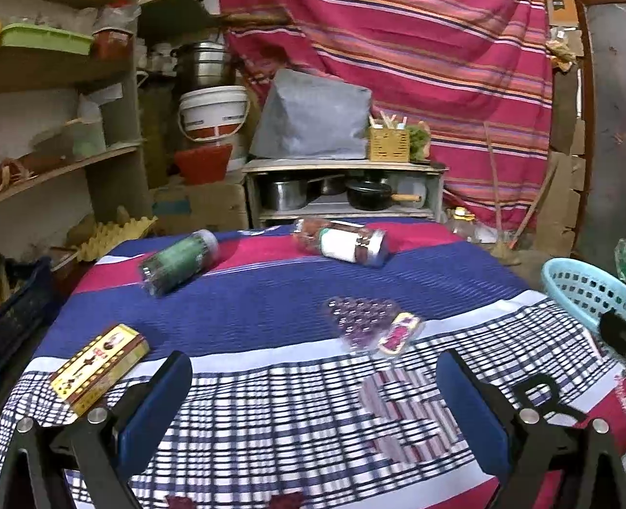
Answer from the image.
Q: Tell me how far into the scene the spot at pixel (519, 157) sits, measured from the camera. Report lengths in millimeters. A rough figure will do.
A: 1403mm
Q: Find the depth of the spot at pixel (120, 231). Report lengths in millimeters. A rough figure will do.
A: 822mm
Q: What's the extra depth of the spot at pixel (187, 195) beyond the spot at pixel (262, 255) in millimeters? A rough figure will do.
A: 456mm
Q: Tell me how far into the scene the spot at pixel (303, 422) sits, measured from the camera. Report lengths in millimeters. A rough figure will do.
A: 212mm
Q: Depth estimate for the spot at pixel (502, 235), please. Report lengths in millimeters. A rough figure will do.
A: 1522mm
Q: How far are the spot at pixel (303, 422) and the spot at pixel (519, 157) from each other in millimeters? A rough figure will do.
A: 1861mm
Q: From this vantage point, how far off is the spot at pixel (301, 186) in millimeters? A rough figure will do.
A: 1183mm
